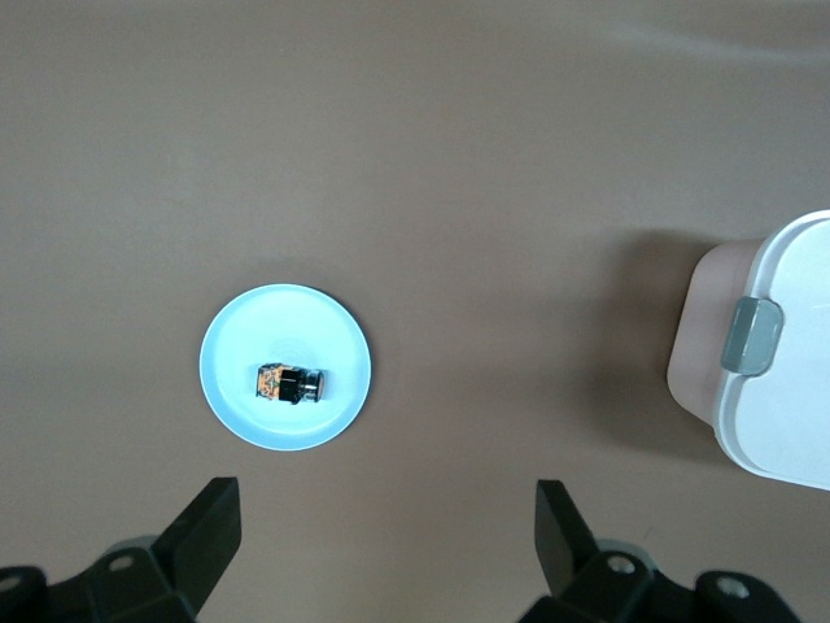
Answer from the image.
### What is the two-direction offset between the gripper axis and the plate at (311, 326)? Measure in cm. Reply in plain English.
Approximately 10.9 cm to the left and 1.7 cm up.

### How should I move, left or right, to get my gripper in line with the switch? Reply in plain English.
Going by the photo, left.

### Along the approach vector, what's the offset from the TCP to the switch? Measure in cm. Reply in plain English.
36.9 cm in the pointing direction.

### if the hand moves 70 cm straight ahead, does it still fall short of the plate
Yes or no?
no

